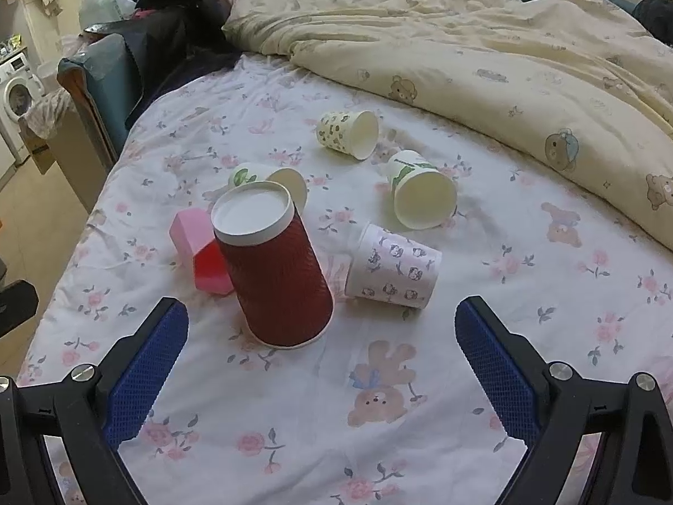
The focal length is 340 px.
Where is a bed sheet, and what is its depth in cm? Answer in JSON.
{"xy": [335, 437], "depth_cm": 21.0}
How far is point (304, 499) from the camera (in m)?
0.168
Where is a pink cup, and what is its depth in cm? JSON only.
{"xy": [201, 258], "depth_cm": 29.7}
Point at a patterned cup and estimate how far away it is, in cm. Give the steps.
Position in the image: (397, 269)
Edge pixels: (351, 258), (437, 278)
Size in pixels = √((437 − 351)² + (278 − 258)²) = 88 px
Physical size ≈ 7.2 cm
Depth = focal length × physical size / size in pixels = 340 × 7.2 / 88 = 27.8 cm
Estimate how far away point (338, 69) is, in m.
0.658
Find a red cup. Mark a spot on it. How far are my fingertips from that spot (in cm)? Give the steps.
Where the fingertips would meet: pixel (324, 299), depth ≈ 12.9 cm
Red cup: pixel (274, 275), depth ≈ 23.5 cm
Ahead = object depth − fingertip depth = 23.5 − 12.9 = 10.6 cm
Right of the fingertips ≈ -3.4 cm
Down from the fingertips ≈ 1.2 cm
Straight-line distance = √(ahead² + right² + down²) = √(10.6² + (-3.4)² + 1.2²) = 11.2 cm
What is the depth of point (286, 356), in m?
0.274
